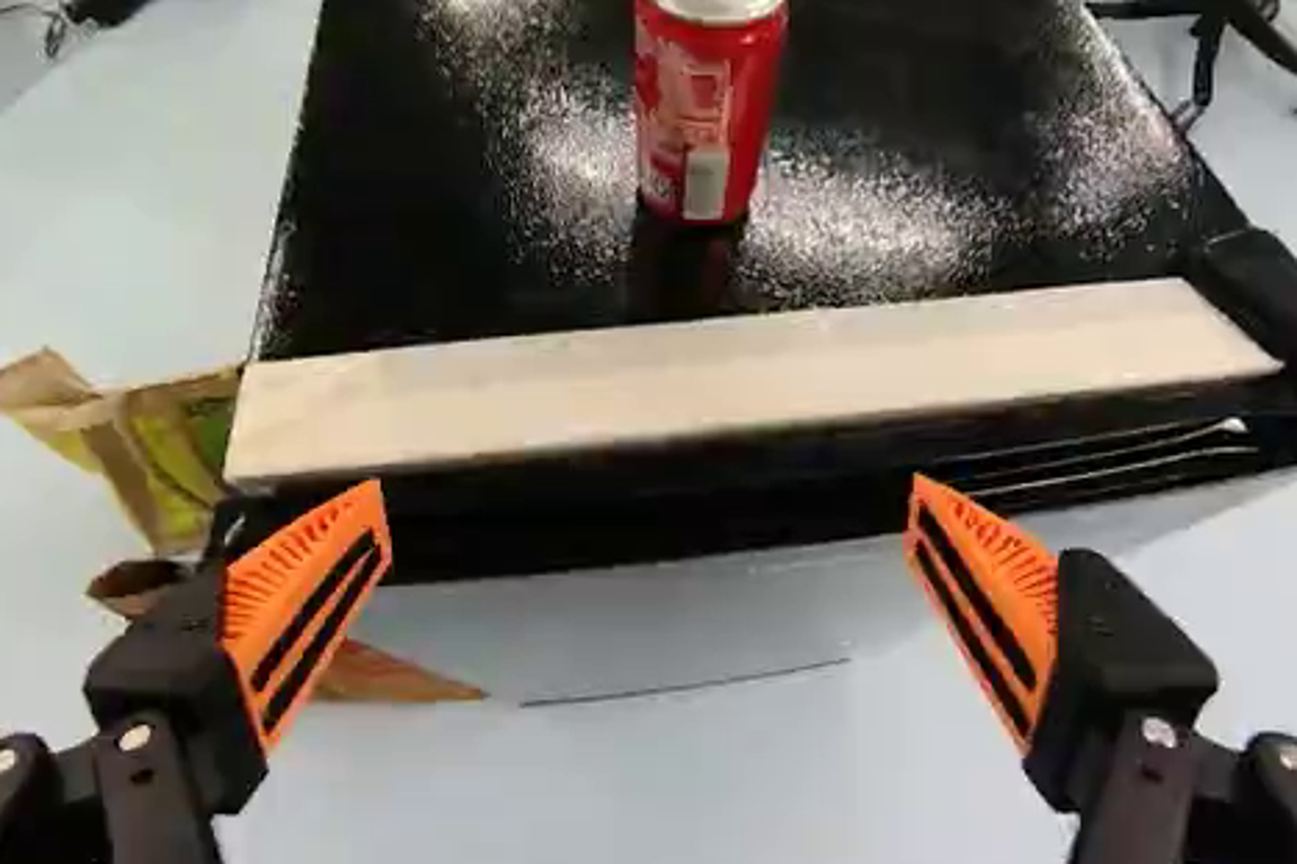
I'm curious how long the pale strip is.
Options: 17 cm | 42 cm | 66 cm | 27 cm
42 cm

